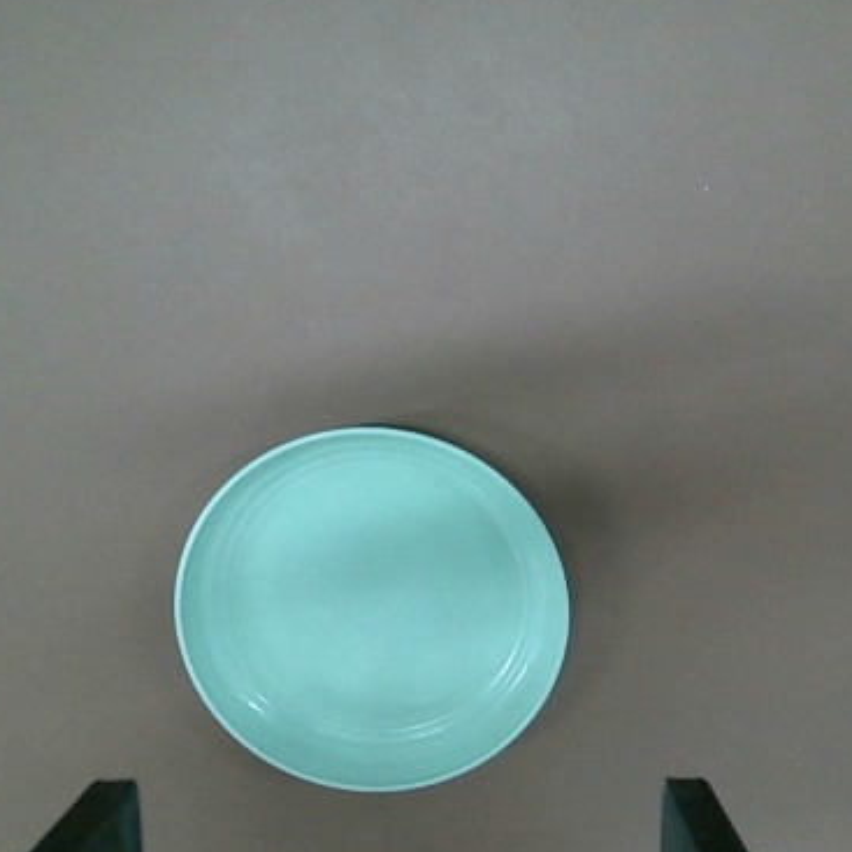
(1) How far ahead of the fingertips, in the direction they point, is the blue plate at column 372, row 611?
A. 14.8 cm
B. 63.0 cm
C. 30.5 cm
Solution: C
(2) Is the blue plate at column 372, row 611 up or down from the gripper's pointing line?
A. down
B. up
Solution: A
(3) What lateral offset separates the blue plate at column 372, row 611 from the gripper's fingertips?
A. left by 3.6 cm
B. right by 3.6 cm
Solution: A
